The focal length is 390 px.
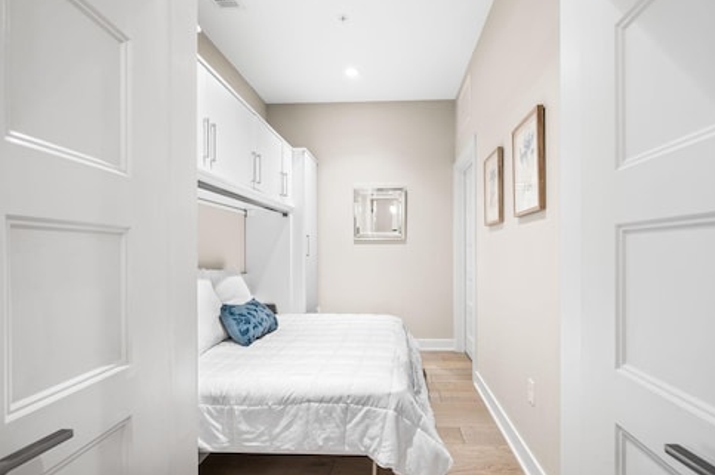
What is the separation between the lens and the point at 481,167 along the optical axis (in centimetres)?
325

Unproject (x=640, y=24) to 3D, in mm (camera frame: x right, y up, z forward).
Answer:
(514, 386, 700)

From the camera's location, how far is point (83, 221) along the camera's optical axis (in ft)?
2.29

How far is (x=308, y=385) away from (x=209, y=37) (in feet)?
9.43

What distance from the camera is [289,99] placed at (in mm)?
4603

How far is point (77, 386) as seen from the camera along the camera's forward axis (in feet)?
2.23

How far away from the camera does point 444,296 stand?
14.9 ft

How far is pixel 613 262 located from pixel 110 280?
3.23ft

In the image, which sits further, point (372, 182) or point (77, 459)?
point (372, 182)

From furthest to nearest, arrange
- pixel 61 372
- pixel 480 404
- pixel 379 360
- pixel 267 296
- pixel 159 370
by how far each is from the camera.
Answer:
pixel 267 296, pixel 480 404, pixel 379 360, pixel 159 370, pixel 61 372

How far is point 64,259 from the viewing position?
668 mm

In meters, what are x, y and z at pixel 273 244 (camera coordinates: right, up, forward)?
(-0.84, -0.08, 4.03)

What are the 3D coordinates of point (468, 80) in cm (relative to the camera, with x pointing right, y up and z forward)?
(106, 148, 371)

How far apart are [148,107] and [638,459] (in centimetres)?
120

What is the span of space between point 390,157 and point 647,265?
13.3 feet

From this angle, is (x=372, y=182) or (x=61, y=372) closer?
(x=61, y=372)

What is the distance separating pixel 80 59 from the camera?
712 mm

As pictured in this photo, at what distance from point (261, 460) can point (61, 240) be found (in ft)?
6.57

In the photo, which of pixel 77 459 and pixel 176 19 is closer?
pixel 77 459

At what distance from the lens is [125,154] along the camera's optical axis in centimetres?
82

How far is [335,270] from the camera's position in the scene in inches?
184

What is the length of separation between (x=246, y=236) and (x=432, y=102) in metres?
2.57

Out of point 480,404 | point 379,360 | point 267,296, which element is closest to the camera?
point 379,360
